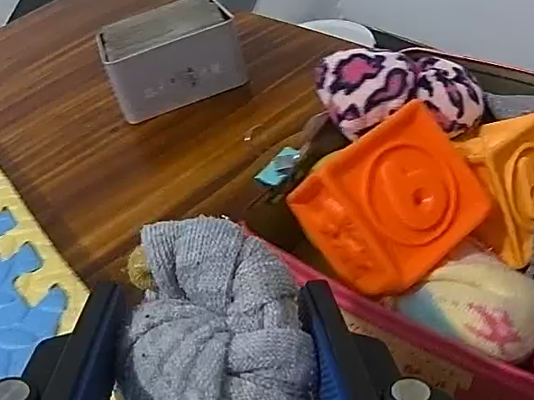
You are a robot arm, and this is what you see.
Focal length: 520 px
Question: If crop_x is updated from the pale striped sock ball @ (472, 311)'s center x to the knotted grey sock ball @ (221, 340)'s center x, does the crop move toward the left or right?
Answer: left

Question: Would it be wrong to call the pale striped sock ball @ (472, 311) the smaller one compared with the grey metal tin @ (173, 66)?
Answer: no

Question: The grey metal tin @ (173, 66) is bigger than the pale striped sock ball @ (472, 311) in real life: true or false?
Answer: true

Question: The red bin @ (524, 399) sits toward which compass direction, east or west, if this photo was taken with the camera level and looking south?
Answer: west

